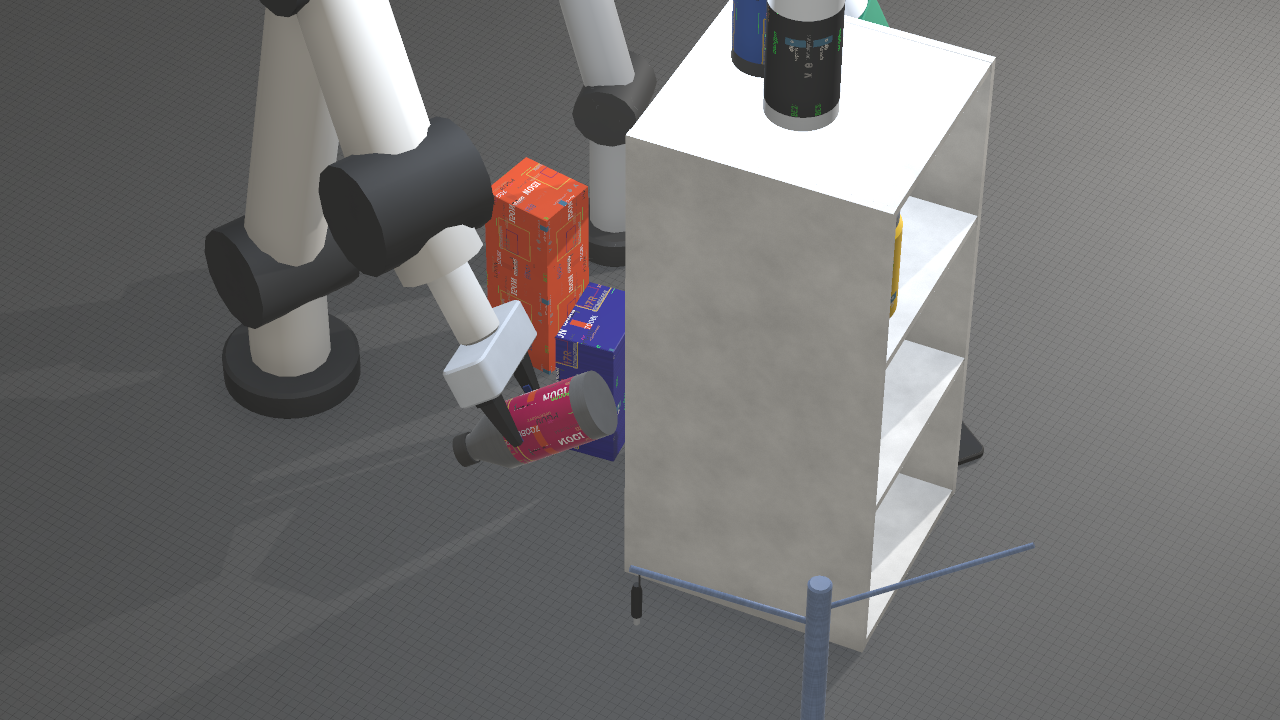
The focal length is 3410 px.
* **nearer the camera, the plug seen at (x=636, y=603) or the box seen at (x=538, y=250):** the plug
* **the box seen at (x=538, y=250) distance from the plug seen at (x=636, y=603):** 0.6 metres
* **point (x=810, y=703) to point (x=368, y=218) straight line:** 0.6 metres
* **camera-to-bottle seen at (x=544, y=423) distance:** 3.1 metres
